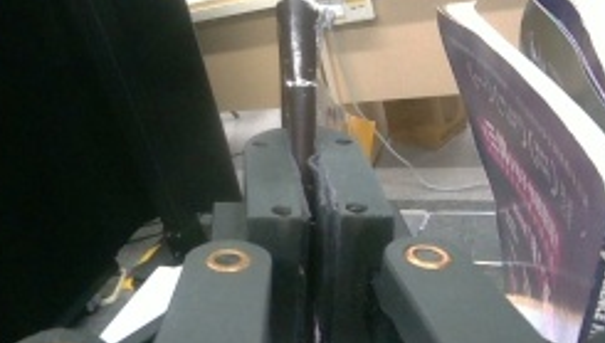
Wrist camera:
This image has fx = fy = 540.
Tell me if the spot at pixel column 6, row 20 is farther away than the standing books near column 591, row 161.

Yes.

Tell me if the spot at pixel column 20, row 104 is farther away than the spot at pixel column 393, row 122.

No.

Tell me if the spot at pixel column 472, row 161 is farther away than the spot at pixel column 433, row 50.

Yes.

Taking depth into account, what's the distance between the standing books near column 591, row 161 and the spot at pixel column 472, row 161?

~1.86m.

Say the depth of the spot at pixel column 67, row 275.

~1.48m.

